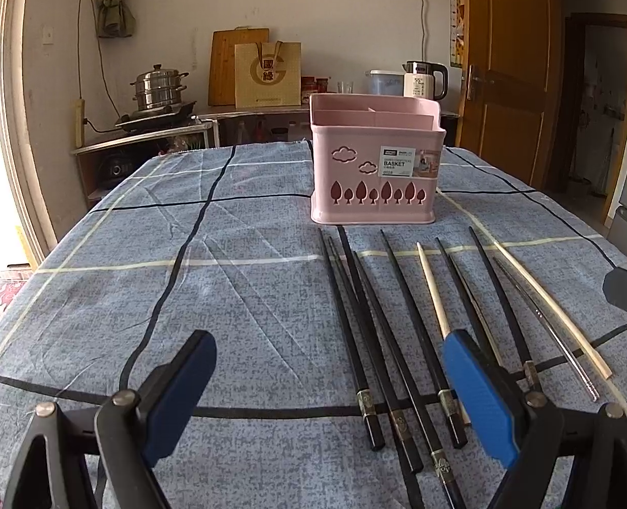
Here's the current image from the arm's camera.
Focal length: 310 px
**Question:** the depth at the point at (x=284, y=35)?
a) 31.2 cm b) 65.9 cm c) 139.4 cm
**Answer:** c

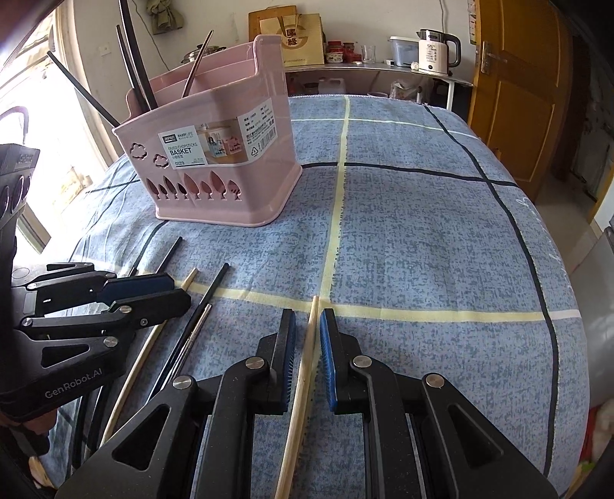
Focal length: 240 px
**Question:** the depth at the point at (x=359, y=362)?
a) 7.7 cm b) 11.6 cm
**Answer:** a

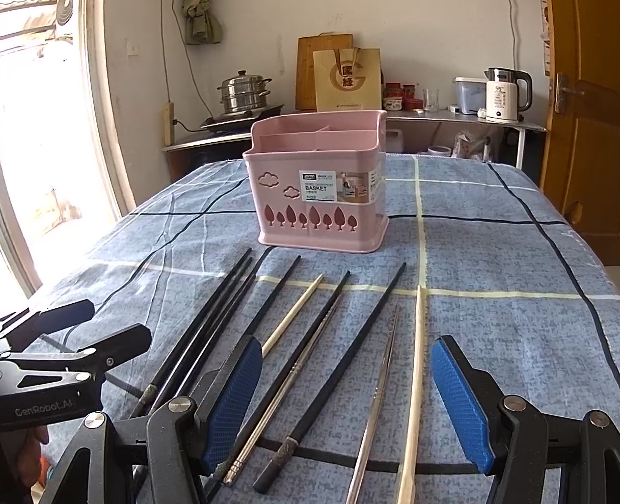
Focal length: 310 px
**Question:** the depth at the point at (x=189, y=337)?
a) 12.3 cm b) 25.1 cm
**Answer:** b

